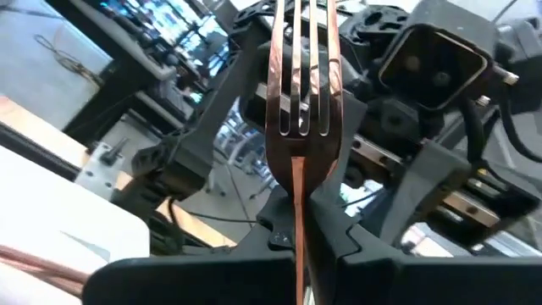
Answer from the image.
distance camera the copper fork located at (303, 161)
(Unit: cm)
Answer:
9.2 cm.
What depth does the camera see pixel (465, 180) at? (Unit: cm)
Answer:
Close to 15.2 cm.
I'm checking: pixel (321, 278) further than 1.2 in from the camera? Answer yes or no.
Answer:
Yes
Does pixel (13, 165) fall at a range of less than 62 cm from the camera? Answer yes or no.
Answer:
Yes
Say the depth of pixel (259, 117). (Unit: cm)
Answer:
Approximately 20.3 cm.
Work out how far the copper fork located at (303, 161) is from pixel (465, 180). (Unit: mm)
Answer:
About 115 mm.
